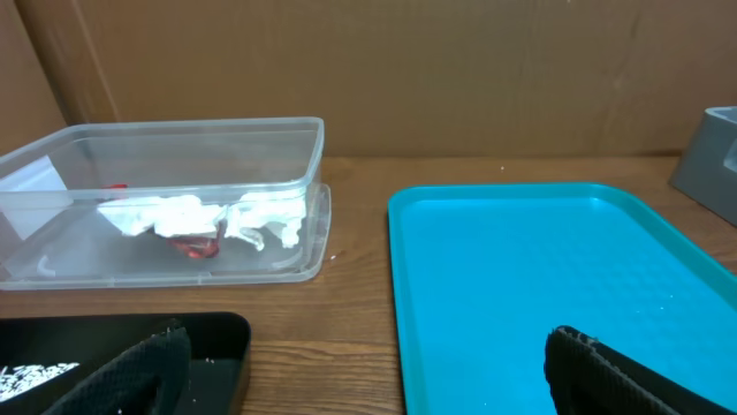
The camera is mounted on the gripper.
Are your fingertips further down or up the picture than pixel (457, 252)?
Down.

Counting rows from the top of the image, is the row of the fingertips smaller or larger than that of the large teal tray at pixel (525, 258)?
Larger.

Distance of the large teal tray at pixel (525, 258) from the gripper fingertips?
13.0 in.

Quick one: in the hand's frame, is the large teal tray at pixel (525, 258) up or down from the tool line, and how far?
Down by 5.6 in.

